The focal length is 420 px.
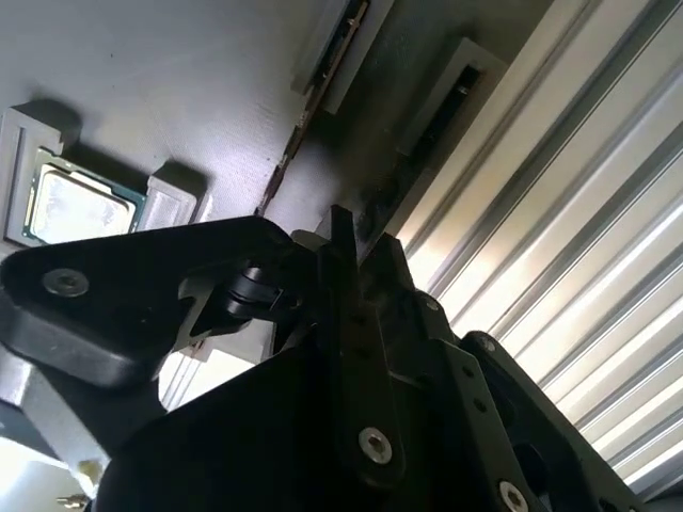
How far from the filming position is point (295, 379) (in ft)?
0.258

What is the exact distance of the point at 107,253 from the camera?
0.080 m

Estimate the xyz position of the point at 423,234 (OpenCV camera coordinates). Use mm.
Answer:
(34, -9, 173)

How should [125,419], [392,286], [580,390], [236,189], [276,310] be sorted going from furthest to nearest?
1. [580,390]
2. [236,189]
3. [392,286]
4. [276,310]
5. [125,419]

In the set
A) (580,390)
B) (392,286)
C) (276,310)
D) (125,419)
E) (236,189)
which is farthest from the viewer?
(580,390)

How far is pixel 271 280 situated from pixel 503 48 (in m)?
0.104

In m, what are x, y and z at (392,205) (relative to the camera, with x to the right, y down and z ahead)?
(0.017, -0.017, 0.141)

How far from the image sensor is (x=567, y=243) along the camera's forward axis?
17.4 cm

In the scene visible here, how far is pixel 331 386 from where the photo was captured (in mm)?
71

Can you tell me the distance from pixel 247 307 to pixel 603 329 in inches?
6.78

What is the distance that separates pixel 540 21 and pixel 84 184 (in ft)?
0.528

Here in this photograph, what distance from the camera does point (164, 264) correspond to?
8.5 centimetres

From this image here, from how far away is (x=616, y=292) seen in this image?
18.5cm

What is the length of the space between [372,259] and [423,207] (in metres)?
0.034

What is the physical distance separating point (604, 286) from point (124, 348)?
19.0cm

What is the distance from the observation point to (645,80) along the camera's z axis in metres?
0.144

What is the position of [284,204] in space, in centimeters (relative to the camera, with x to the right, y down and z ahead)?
(-2.1, -1.9, 15.7)

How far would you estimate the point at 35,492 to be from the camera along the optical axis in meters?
0.252

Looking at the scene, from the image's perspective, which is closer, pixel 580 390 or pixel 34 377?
pixel 34 377

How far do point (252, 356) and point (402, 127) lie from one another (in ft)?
0.398

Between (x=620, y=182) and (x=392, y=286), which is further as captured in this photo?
(x=620, y=182)

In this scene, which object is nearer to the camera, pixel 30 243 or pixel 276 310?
pixel 276 310

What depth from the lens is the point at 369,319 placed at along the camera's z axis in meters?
0.092
